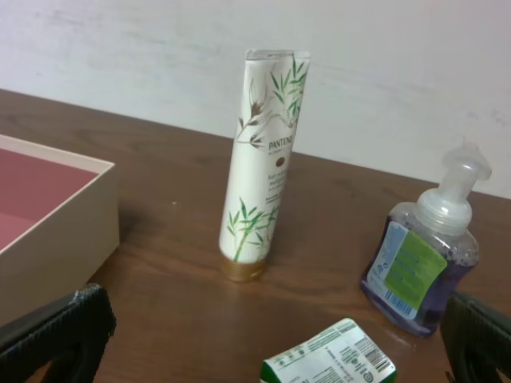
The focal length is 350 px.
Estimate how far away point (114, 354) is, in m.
0.251
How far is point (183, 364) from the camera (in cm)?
25.4
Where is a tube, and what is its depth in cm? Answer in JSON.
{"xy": [276, 70], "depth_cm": 25.1}
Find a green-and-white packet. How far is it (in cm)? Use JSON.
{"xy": [340, 357], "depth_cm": 25.0}
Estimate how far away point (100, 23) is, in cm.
55.0
